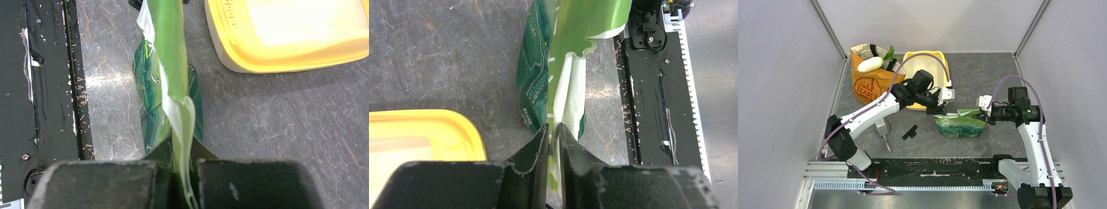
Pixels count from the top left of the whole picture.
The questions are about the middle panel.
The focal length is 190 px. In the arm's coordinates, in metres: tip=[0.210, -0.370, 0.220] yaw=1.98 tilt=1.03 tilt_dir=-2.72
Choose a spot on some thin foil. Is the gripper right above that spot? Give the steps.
Thin foil: pixel (537, 78)
Spot straight below the gripper: (554, 128)
Error right in the picture ~ -0.022 m
Error up in the picture ~ 0.062 m
Picture right, in the arm's axes = (cos(yaw), sin(yaw)) = (cos(1.98), sin(1.98)) = (-0.398, 0.917)
Picture up, in the arm's axes = (-sin(yaw), cos(yaw)) = (-0.917, -0.398)
Move = error right * picture right + error up * picture up = -0.022 * (-0.398, 0.917) + 0.062 * (-0.917, -0.398) = (-0.048, -0.045) m
New position = tip + move = (0.210, -0.370) + (-0.048, -0.045) = (0.162, -0.415) m
Length of the move = sqrt((-0.048)**2 + (-0.045)**2) = 0.066 m
Lined up (within 0.02 m)? 0.066 >= 0.02, so no
